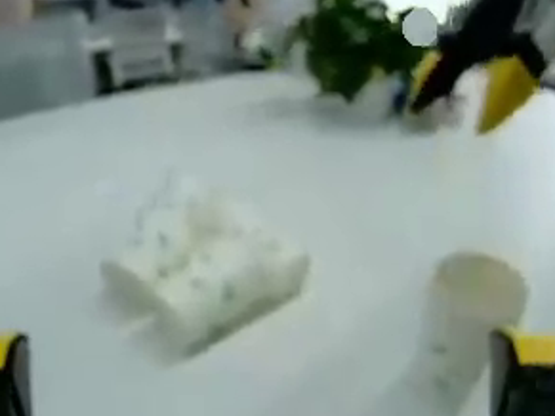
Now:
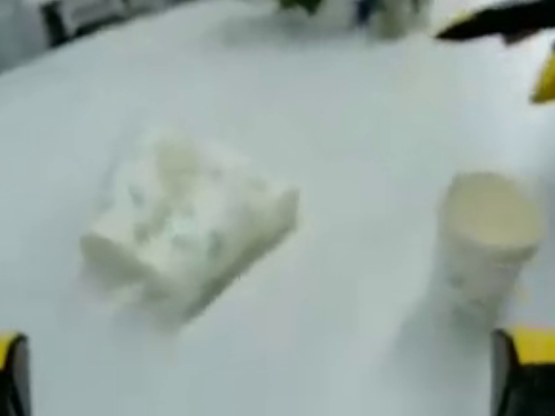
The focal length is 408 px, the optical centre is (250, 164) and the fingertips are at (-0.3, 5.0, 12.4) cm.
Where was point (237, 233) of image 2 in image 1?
[247, 287]
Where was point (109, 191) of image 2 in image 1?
[138, 231]
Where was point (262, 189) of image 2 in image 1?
[276, 251]
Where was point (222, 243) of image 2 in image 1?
[233, 293]
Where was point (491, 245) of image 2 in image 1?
[475, 317]
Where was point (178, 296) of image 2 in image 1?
[187, 332]
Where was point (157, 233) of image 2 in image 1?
[176, 274]
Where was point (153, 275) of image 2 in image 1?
[166, 310]
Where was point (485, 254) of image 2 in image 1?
[469, 325]
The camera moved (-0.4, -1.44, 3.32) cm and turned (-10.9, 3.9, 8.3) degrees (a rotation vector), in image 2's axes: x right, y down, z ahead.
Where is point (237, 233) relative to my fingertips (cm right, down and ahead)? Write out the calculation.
In image 1: (247, 287)
Lens distortion: too large to triangulate
Depth ≈ 29.9 cm
Right of the camera ≈ -1.0 cm
Down from the camera ≈ 5.2 cm
Offset = (right, down, depth) − fingertips = (-1.0, 5.2, 29.9) − (-0.3, 5.0, 12.4) = (-0.7, 0.2, 17.5) cm
Would closing now pinch that exact spot? no
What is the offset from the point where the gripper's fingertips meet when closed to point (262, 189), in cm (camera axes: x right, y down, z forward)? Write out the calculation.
In image 1: (276, 251)
Lens distortion: small
Corrected for the turn = (276, 251) rotated by (10.9, -3.9, -8.3) degrees = (254, 170)
Shift in y = 170 − 189 = -19 px
Pixels from centre = 170 − 164 = 6 px
Depth = (focal length × move down − pixels from centre × move ahead) / shift = (408 × (-1.44) − 6 × 3.32) / (-19) = (-587.52 − 19.92) / (-19) = -607.44 / (-19) = 32.0 cm
Right of the camera = (x − centre x) × depth / focal length = (262 − 250) × 32.0 / 408 = 0.9 cm
Down from the camera = (y − centre y) × depth / focal length = (189 − 164) × 32.0 / 408 = 2.0 cm
Offset = (right, down, depth) − fingertips = (0.9, 2.0, 32.0) − (-0.3, 5.0, 12.4) = (1.2, -3.0, 19.6) cm
Would closing now pinch that exact spot? no
